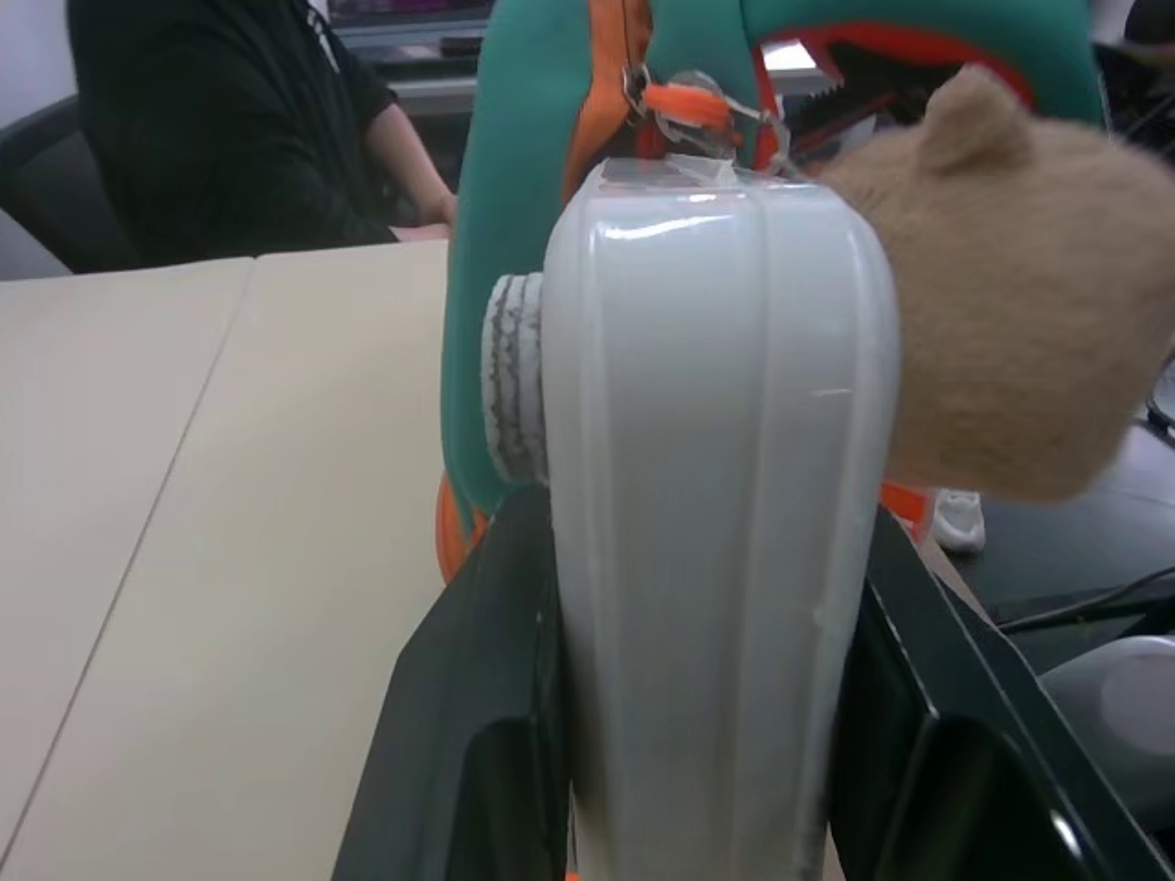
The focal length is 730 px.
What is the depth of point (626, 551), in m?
0.059
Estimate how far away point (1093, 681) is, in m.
0.442
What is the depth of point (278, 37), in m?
0.877
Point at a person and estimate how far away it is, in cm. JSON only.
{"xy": [239, 131], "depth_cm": 85.0}
